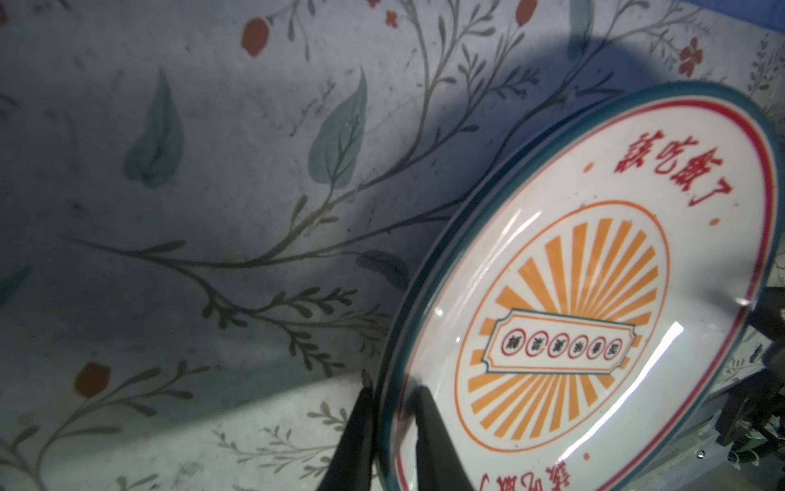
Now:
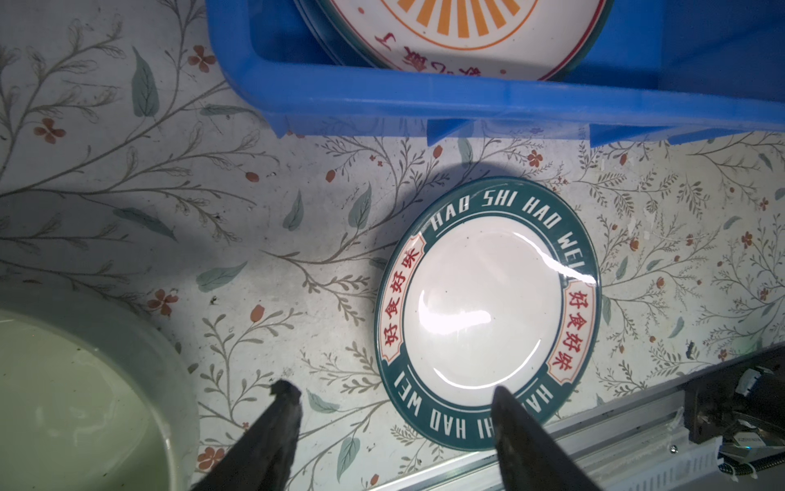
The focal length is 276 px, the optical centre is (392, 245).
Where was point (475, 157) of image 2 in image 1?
[595, 37]
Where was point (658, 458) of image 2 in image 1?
[683, 463]
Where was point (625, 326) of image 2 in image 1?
hidden
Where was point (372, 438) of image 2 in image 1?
out of view
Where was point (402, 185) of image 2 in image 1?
[439, 87]
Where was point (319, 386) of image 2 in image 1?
[259, 477]
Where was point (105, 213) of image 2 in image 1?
out of view
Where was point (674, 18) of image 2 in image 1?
out of view
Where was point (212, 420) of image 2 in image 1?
out of view
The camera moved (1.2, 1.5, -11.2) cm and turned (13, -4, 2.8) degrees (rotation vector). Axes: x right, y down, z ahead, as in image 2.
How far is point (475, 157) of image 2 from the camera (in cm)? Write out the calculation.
Match in image 1: (595, 37)
Lens distortion: small, but non-square pixels can throw off triangulation
Depth ≈ 22.2 cm
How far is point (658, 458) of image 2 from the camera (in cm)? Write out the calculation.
Match in image 1: (683, 463)
Lens distortion: small, but non-square pixels can throw off triangulation
Depth ≈ 31.2 cm
